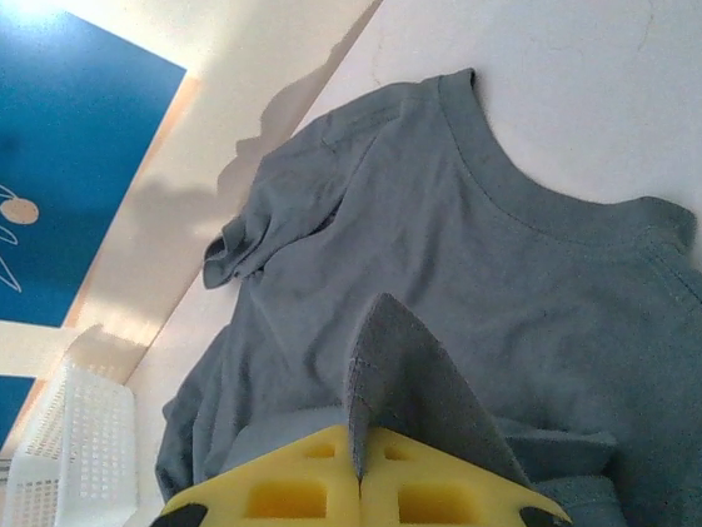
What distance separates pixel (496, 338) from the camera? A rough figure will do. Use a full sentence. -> Along the camera's viewing axis, pixel (496, 338) is 0.29 meters out.
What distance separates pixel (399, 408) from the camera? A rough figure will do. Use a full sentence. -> Along the camera's viewing axis, pixel (399, 408) is 0.10 meters out.
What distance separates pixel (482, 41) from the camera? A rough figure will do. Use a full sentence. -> Along the camera's viewing axis, pixel (482, 41) is 0.36 meters out.
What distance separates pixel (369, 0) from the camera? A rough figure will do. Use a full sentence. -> Along the camera's viewing axis, pixel (369, 0) is 0.48 meters out.
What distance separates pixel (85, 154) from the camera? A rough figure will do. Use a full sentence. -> Along the camera's viewing axis, pixel (85, 154) is 0.51 meters out.
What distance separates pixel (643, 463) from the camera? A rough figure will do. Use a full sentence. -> Along the camera's viewing axis, pixel (643, 463) is 0.21 meters out.
